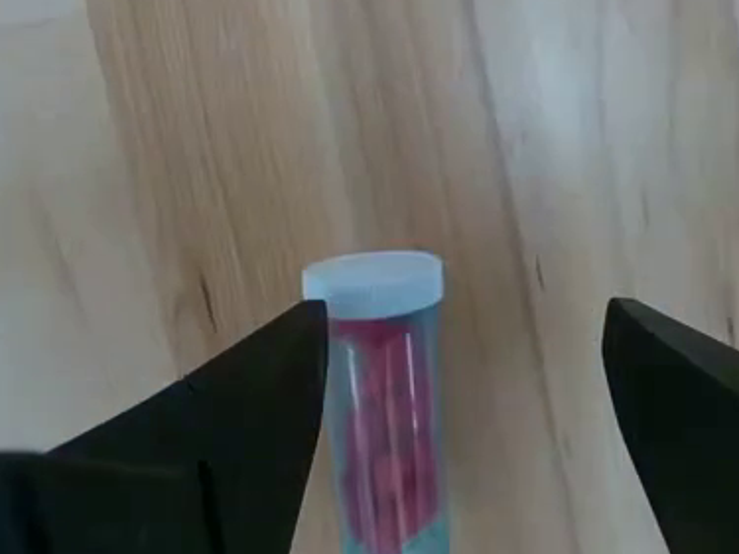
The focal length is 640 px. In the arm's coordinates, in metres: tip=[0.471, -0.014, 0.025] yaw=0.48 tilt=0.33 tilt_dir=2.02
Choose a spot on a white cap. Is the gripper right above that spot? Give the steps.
White cap: pixel (373, 284)
Spot straight below the gripper: (458, 301)
Gap right in the picture ≈ -0.017 m
Gap up in the picture ≈ 0.007 m
Picture right, in the arm's axes = (cos(yaw), sin(yaw)) = (cos(0.48), sin(0.48)) = (0.887, 0.462)
Picture up, in the arm's axes = (-sin(yaw), cos(yaw)) = (-0.462, 0.887)
Move = gap right × picture right + gap up × picture up = -0.017 × (0.887, 0.462) + 0.007 × (-0.462, 0.887) = (-0.018, -0.002) m
New position = tip + move = (0.471, -0.014) + (-0.018, -0.002) = (0.453, -0.016) m
Distance to move = √((-0.018)² + (-0.002)²) = 0.018 m
Lined up (within 0.02 m)? 0.018 < 0.02, so yes
